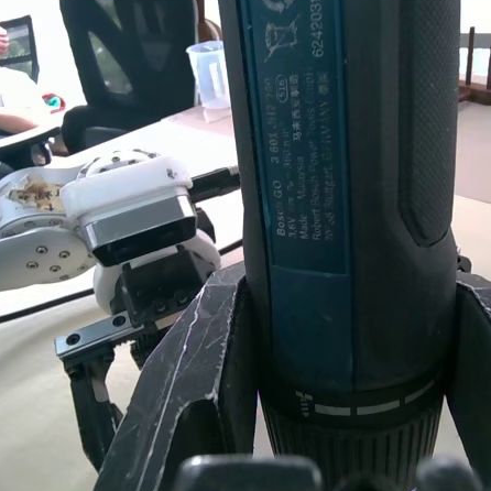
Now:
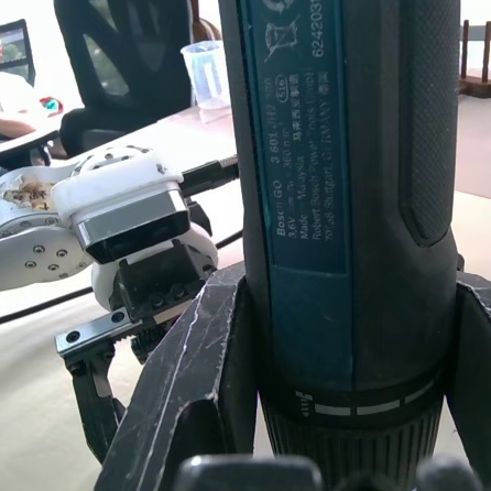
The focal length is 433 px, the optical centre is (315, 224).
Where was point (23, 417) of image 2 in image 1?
[22, 412]
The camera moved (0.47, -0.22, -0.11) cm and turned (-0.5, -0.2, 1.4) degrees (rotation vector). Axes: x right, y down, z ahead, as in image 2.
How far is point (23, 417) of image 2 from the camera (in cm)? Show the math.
Match in image 1: (22, 412)
Lens distortion: too large to triangulate
Depth by eye: about 24.9 cm
